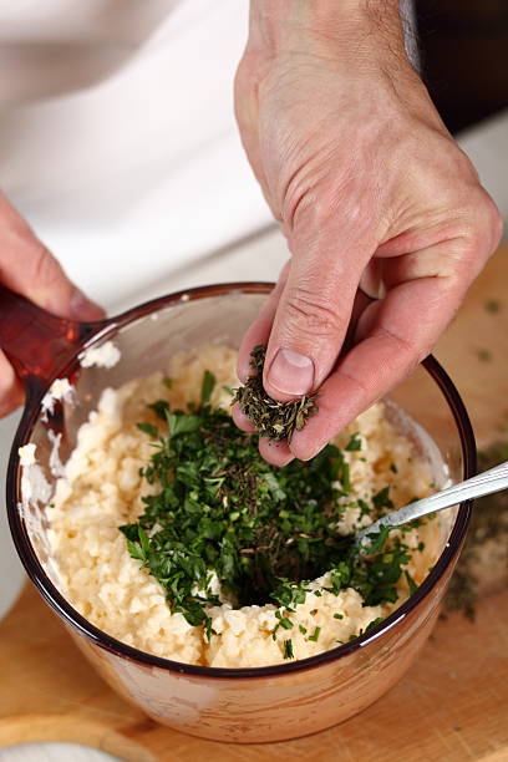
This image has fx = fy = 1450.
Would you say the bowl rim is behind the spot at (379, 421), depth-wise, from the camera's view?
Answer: no
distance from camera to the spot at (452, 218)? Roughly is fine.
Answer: approx. 22 inches
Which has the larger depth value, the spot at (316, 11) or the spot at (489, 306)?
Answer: the spot at (489, 306)
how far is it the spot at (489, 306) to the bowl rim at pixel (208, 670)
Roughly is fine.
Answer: approx. 11 inches
